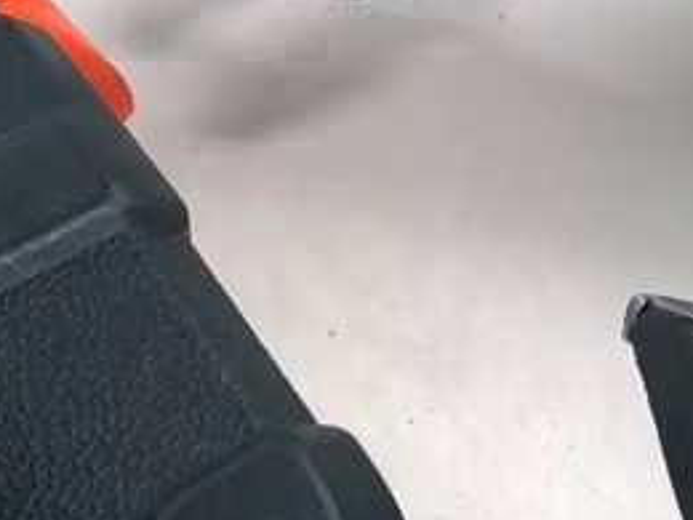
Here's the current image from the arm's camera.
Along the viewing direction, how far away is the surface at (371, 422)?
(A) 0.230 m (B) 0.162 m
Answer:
B
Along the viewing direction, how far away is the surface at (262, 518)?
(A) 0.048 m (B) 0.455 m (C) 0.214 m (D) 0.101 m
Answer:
D
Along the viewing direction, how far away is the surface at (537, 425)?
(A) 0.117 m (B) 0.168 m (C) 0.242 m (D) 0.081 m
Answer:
B
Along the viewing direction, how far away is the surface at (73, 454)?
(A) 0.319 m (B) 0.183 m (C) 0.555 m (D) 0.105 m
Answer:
D
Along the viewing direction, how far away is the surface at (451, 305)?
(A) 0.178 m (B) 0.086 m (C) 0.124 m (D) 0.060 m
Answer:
A
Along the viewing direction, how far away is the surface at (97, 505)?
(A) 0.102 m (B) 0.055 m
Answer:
A
